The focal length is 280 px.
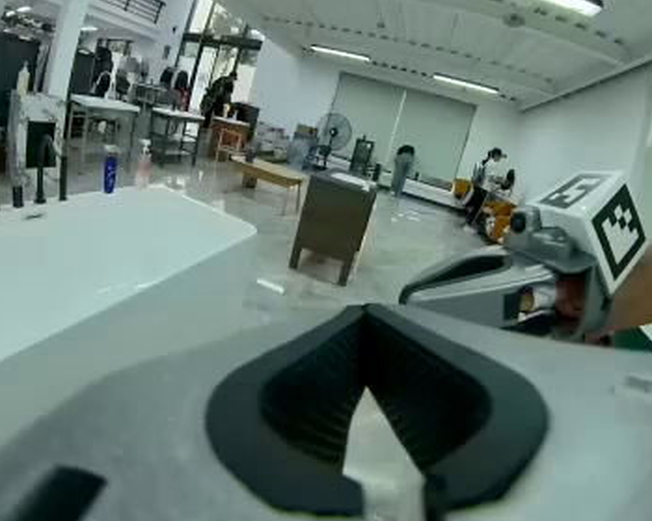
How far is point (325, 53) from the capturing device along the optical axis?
14.316 ft

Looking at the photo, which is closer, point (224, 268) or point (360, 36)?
point (224, 268)

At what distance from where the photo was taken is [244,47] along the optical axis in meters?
4.238

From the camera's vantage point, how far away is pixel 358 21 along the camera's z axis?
329.8 centimetres

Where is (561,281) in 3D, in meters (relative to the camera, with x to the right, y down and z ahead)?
(0.163, 0.026, 0.166)

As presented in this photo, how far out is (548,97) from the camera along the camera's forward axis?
11.339ft

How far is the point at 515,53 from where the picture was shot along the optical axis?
8.864 feet

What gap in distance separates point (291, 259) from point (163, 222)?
1.256 meters

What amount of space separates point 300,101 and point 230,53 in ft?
5.651

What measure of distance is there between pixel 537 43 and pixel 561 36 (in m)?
0.719

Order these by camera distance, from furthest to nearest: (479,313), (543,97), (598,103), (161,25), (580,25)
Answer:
(161,25)
(543,97)
(598,103)
(580,25)
(479,313)

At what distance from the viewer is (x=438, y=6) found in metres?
1.956

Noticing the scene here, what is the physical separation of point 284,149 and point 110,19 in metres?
5.546

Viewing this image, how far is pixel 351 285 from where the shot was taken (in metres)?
2.406

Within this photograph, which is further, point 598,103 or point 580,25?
point 598,103

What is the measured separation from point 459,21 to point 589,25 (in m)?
1.592

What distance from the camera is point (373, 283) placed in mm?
2517

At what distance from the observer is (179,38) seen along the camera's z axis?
14.240 ft

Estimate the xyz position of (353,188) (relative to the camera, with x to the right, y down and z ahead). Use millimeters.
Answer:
(191, -506, 1968)

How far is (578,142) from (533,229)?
177.94 inches

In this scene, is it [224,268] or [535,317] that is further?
[224,268]

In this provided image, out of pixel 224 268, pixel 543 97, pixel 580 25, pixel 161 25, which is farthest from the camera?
pixel 161 25

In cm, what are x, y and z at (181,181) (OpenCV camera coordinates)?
(-186.3, -91.7, 334.6)
